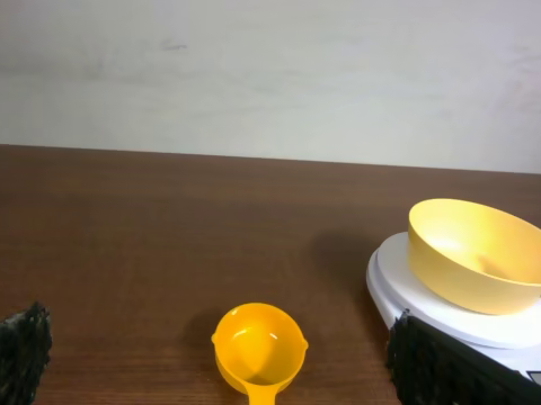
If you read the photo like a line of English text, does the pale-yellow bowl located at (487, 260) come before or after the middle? after
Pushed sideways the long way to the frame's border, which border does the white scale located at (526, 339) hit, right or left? left
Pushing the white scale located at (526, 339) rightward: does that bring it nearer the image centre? no
